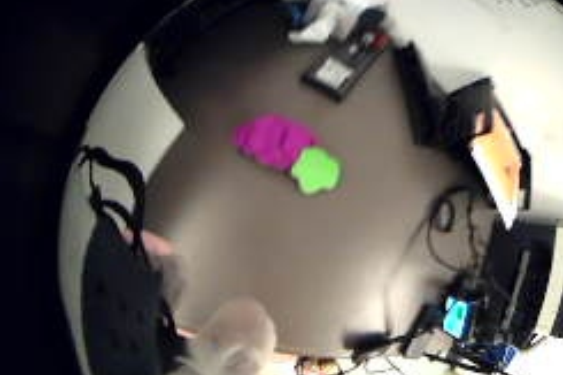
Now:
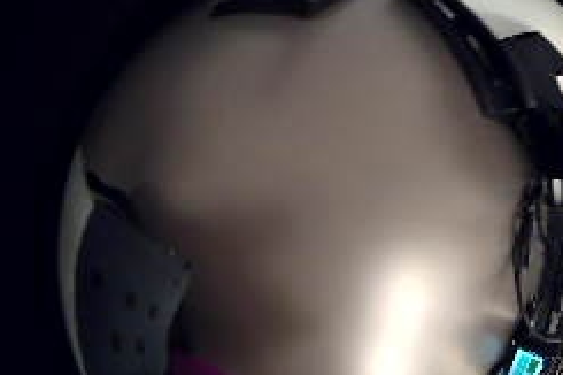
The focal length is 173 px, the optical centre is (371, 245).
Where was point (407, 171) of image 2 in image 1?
[365, 164]
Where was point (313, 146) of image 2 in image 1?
[337, 153]
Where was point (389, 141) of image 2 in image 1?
[360, 154]
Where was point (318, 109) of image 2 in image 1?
[340, 142]
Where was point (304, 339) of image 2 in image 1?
[322, 206]
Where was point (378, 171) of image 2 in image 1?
[355, 163]
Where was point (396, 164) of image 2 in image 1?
[361, 162]
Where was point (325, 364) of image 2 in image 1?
[326, 220]
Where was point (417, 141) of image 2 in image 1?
[371, 155]
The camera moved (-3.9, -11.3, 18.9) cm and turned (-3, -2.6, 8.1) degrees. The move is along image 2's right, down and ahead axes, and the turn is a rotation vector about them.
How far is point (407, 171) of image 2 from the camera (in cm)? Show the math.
Match in image 1: (365, 164)
Lens distortion: small
Without the rotation = (365, 164) rotated by (3, 2.6, -8.1) degrees = (360, 154)
Shift in x = 360 − 407 = -47 px
Pixels from centre = 360 − 371 = -11 px
Depth = (focal length × move right − pixels from centre × move ahead) / shift = (173 × (-3.9) − (-11) × 18.9) / (-47) = (-674.7 − (-207.9)) / (-47) = -466.8 / (-47) = 9.9 cm
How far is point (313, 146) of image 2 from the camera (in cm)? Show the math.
Match in image 1: (337, 153)
Lens distortion: too large to triangulate
Estimated depth ≈ 7.1 cm
